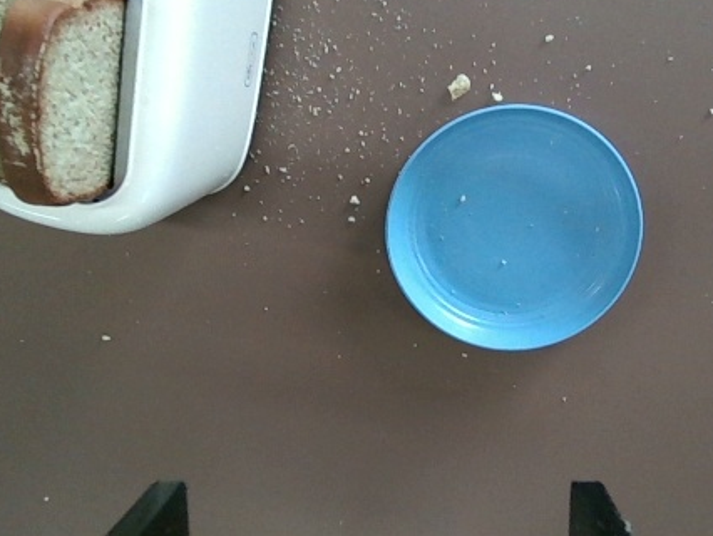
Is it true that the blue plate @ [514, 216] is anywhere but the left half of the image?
yes
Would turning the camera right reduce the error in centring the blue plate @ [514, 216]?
yes
